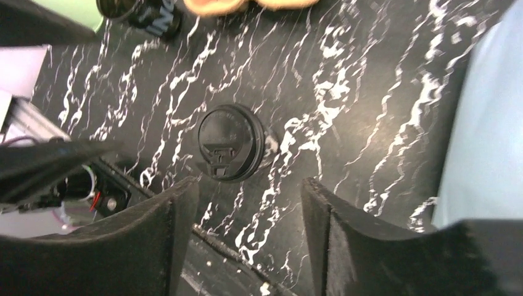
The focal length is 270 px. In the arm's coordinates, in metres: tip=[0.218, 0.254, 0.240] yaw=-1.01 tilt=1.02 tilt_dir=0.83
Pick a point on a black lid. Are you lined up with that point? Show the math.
Black lid: pixel (229, 132)
Going straight down, the gripper lands at: (319, 177)
Gap right in the picture ≈ -0.075 m
Gap up in the picture ≈ 0.050 m
Picture right, in the arm's axes = (cos(yaw), sin(yaw)) = (cos(-1.01), sin(-1.01)) = (0.532, -0.847)
Picture up, in the arm's axes = (-sin(yaw), cos(yaw)) = (0.847, 0.532)
Move = gap right * picture right + gap up * picture up = -0.075 * (0.532, -0.847) + 0.050 * (0.847, 0.532) = (0.002, 0.090) m
Goal = tip + move = (0.218, 0.254) + (0.002, 0.090) = (0.220, 0.344) m
Distance to move = sqrt(0.002^2 + 0.090^2) = 0.090 m
Lined up (within 0.02 m)? 0.090 >= 0.02, so no
